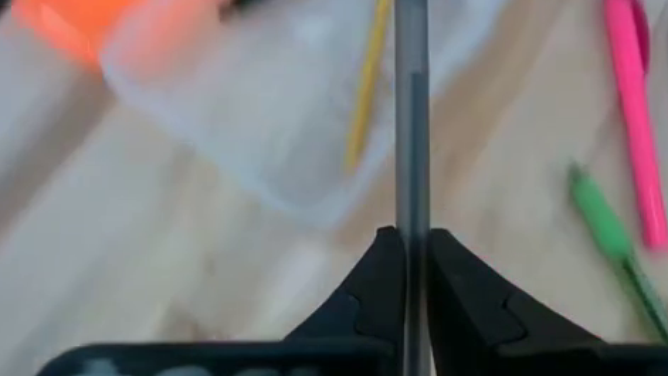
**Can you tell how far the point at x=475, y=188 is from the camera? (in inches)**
8.1

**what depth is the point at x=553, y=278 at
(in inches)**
7.4

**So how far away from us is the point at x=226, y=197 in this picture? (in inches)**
8.8

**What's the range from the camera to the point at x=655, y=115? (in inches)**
7.9

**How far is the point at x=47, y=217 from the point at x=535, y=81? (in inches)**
9.8

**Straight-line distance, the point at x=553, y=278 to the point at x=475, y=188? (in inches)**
2.0

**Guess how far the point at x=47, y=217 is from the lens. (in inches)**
9.4

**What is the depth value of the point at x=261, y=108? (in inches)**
9.1

